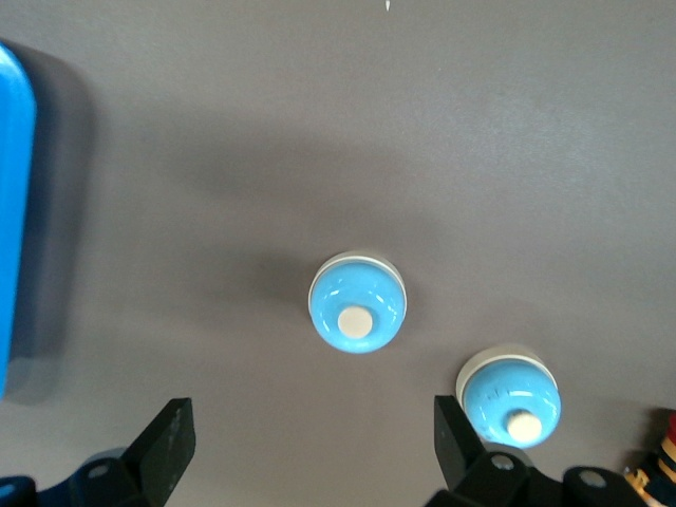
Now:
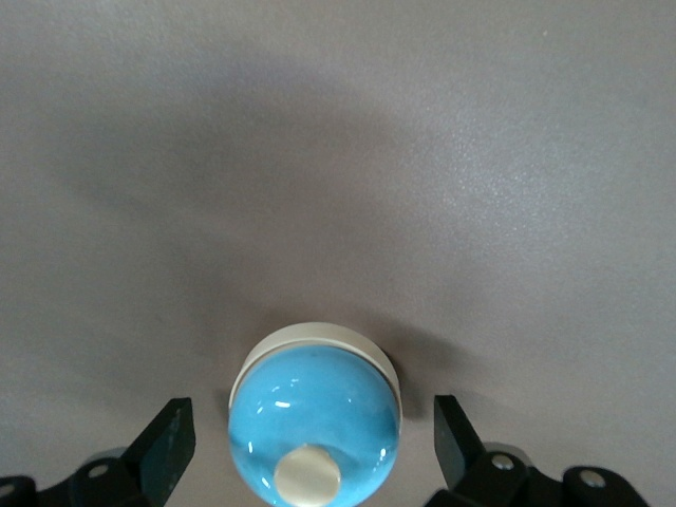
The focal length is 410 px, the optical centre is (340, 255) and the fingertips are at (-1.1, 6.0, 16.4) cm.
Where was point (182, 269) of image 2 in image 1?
[268, 233]
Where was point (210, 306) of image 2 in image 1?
[289, 251]
